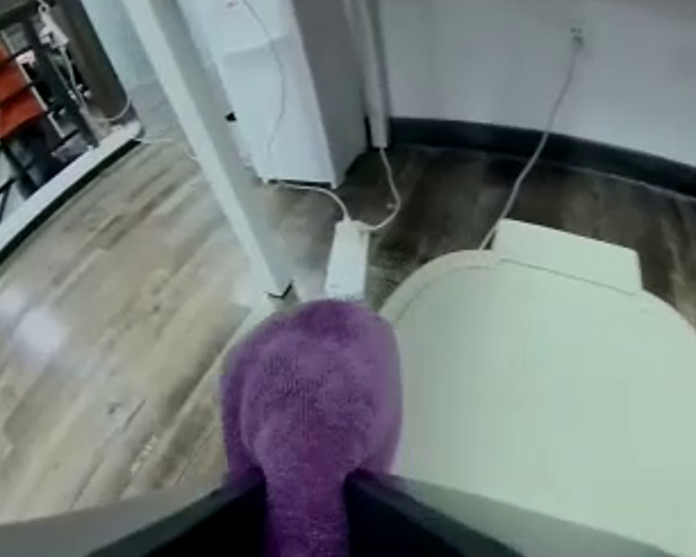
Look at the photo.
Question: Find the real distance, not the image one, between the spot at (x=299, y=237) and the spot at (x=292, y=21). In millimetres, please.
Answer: 540 mm

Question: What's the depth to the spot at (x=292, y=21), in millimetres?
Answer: 710 mm

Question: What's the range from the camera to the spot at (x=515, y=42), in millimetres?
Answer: 818 mm

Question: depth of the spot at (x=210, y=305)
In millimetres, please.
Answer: 794 mm

